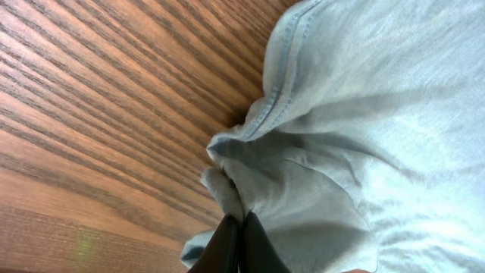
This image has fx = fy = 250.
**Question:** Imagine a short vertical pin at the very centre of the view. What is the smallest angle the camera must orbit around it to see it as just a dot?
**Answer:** 38°

